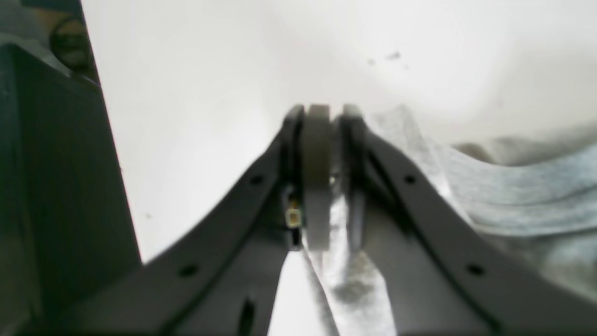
Query: Please compute the straight-line distance between the t-shirt at x=559, y=198 and point x=17, y=99.
Result: 0.741 m
Query: So is the t-shirt at x=559, y=198 further from the camera than 0.3 m, would you say? True or false?
Result: false
Query: Could you estimate how far point x=200, y=53 is from the camera?
Result: 0.253 m
Query: Which of point x=215, y=236 and point x=488, y=205 is at the front, depth-wise?
Result: point x=215, y=236
